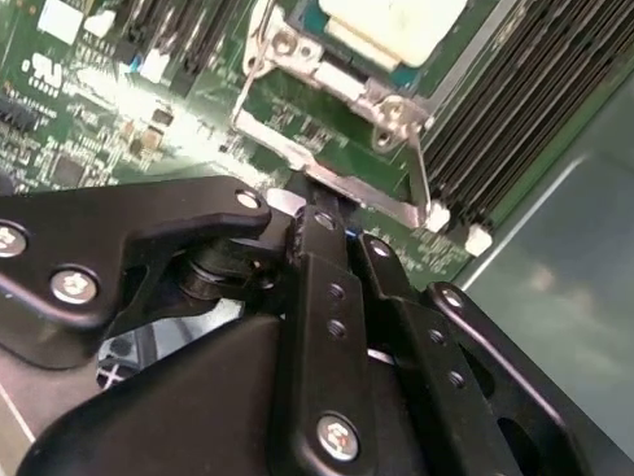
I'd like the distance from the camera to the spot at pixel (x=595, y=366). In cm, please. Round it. approximately 16 cm
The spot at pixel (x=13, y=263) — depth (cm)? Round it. approximately 6 cm
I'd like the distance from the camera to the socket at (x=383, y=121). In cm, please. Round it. approximately 19 cm
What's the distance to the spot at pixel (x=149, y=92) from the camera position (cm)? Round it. approximately 19 cm
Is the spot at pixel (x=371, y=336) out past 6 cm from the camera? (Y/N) Y
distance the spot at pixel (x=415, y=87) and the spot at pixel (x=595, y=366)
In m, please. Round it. approximately 0.11 m
